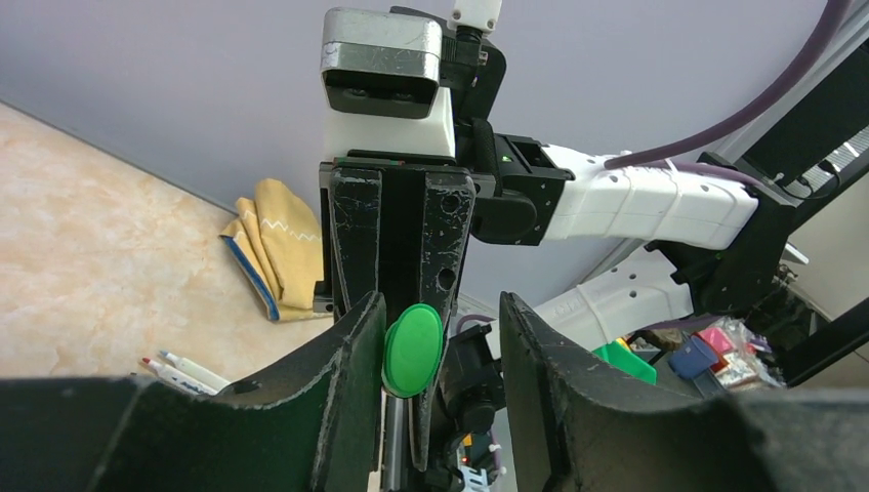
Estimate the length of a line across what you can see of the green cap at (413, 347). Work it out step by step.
Physical size ≈ 2.7 cm
Edges: (407, 397), (419, 303)
Size in the image = sqrt((419 - 407)^2 + (397 - 303)^2) = 95 px
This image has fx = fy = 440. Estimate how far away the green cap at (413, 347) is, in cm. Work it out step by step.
Distance from the camera = focal length * physical size / size in the image = 440 * 2.7 / 95 = 12.5 cm
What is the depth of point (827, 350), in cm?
333.9
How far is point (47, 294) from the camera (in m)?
0.39
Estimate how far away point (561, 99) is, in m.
0.63
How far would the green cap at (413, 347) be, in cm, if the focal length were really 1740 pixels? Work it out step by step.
Distance from the camera = focal length * physical size / size in the image = 1740 * 2.7 / 95 = 49.5 cm
